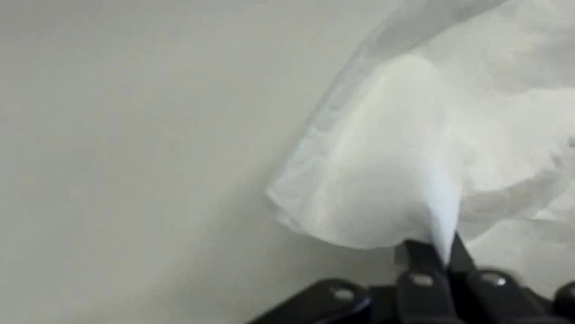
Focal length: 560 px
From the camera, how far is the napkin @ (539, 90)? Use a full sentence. The distance between the lens and the napkin @ (539, 90) is 185 millimeters.
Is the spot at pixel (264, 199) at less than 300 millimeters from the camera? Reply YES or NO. YES
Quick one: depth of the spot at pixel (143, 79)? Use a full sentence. Looking through the camera, the spot at pixel (143, 79) is about 210 millimeters away.
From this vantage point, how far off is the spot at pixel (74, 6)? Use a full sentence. The spot at pixel (74, 6) appears at a camera distance of 198 millimeters.
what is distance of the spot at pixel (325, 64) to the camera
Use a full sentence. The distance between the lens and the spot at pixel (325, 64) is 249 millimeters.
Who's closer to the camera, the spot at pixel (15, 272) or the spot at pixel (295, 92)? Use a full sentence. Measured from the camera, the closer of the spot at pixel (15, 272) and the spot at pixel (295, 92) is the spot at pixel (15, 272).
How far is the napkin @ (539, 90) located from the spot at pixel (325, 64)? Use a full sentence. The straight-line distance between the napkin @ (539, 90) and the spot at pixel (325, 64) is 95 millimeters.
